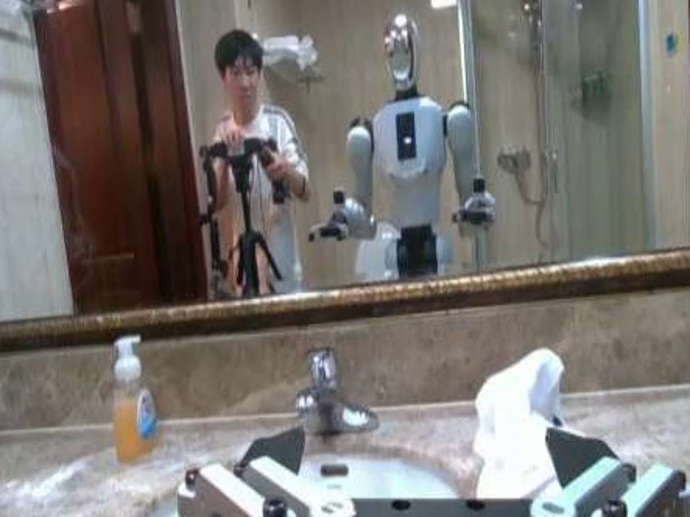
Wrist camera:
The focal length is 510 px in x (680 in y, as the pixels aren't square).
Q1. What's the z-distance of the spot at (22, 453) from the camera in metres? Answer in JSON.
A1. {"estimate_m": 1.03}

Q2. I want to know how far the spot at (217, 144) is from the camera. Give it in metres. Answer in JSON.
A2. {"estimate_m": 2.13}

Q3. What depth does the camera see the spot at (109, 352) at in metres? Answer in JSON.
A3. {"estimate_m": 1.08}

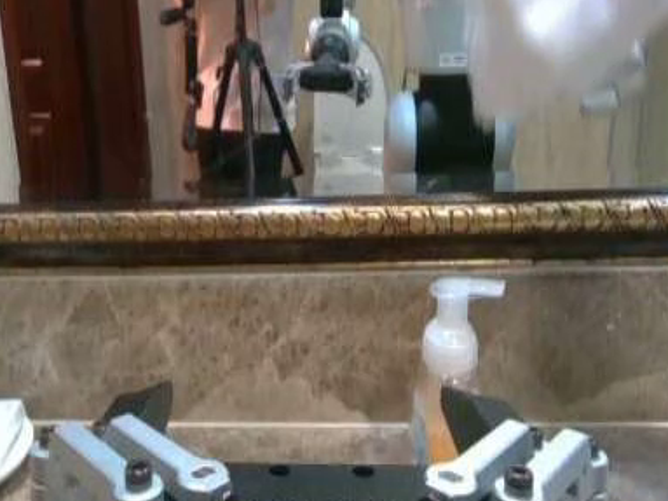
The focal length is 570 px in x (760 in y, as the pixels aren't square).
Q4. What's the z-distance of the spot at (217, 187) from the camera in metres? Answer in JSON.
A4. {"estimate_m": 1.69}

Q5. I want to know how far the spot at (459, 213) is from the camera. Give it in metres. Answer in JSON.
A5. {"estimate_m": 0.53}

Q6. What depth does the camera see the spot at (422, 2) at in metres? Answer in JSON.
A6. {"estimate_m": 1.12}

